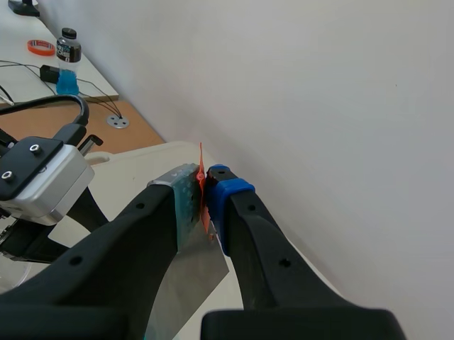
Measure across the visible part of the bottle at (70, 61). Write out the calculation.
Physical size ≈ 6.4 cm
Endpoints: (58, 61), (79, 61)
Size in pixels = 79 - 58 = 21 px
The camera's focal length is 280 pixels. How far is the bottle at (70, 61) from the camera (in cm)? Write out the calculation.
Depth = focal length × physical size / size in pixels = 280 × 6.4 / 21 = 85.3 cm
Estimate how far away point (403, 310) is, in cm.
60.5
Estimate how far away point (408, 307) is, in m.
0.595
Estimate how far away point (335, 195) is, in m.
0.631
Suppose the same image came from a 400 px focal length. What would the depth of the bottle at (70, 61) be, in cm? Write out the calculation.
Depth = focal length × physical size / size in pixels = 400 × 6.4 / 21 = 121.9 cm
